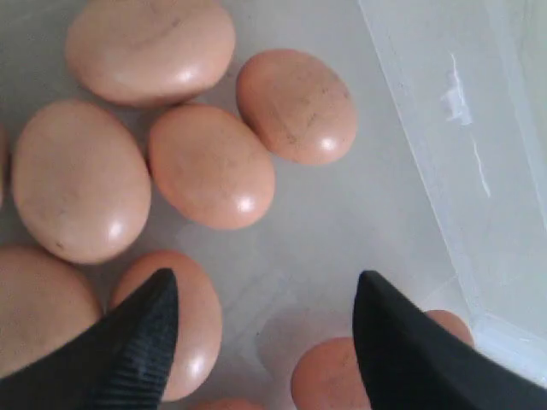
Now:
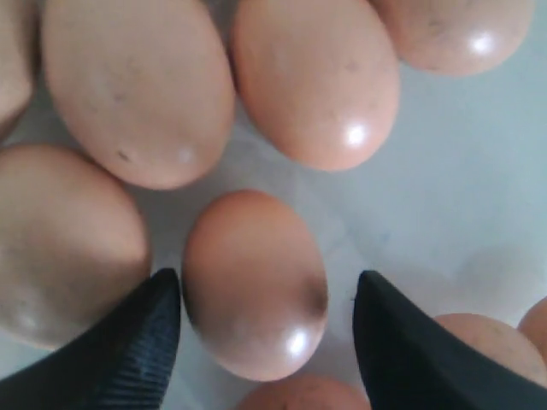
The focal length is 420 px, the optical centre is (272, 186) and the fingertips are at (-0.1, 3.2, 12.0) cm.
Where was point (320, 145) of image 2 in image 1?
[222, 213]
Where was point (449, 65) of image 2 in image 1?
[306, 159]
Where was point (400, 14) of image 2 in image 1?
[267, 130]
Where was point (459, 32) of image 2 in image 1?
[308, 141]
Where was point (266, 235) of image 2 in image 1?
[182, 282]
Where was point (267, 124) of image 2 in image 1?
[179, 205]
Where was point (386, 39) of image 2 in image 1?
[261, 144]
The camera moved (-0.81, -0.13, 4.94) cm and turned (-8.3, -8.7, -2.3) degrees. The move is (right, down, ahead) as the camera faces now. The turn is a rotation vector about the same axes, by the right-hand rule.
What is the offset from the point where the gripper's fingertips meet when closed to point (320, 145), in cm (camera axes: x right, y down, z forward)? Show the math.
In image 1: (222, 213)
Lens distortion: small
Without the rotation = (222, 213) rotated by (8.3, 8.7, 2.3) degrees = (286, 151)
Parallax in x = 286 - 320 = -34 px
Pixels from centre = 286 - 272 = 14 px
Depth = (focal length · move right - pixels from centre · move ahead) / parallax = (420 · (-0.81) - 14 · 4.94) / (-34) = (-340.2 - 69.16) / (-34) = -409.36 / (-34) = 12.0 cm
Right of the camera = (x - centre x) · depth / focal length = (320 - 272) · 12.0 / 420 = 1.4 cm
Down from the camera = (y - centre y) · depth / focal length = (145 - 186) · 12.0 / 420 = -1.2 cm
Offset = (right, down, depth) - fingertips = (1.4, -1.2, 12.0) - (-0.1, 3.2, 12.0) = (1.5, -4.4, 0.0) cm
Between the fingers? no
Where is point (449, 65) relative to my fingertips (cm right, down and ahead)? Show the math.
In image 1: (306, 159)
Lens distortion: small
Without the rotation = (306, 159) rotated by (8.3, 8.7, 2.3) degrees = (375, 98)
Parallax in x = 375 - 449 = -74 px
Pixels from centre = 375 - 272 = 103 px
Depth = (focal length · move right - pixels from centre · move ahead) / parallax = (420 · (-0.81) - 103 · 4.94) / (-74) = (-340.2 - 508.82) / (-74) = -849.02 / (-74) = 11.5 cm
Right of the camera = (x - centre x) · depth / focal length = (449 - 272) · 11.5 / 420 = 4.8 cm
Down from the camera = (y - centre y) · depth / focal length = (65 - 186) · 11.5 / 420 = -3.3 cm
Offset = (right, down, depth) - fingertips = (4.8, -3.3, 11.5) - (-0.1, 3.2, 12.0) = (4.9, -6.5, -0.5) cm
Between the fingers? no
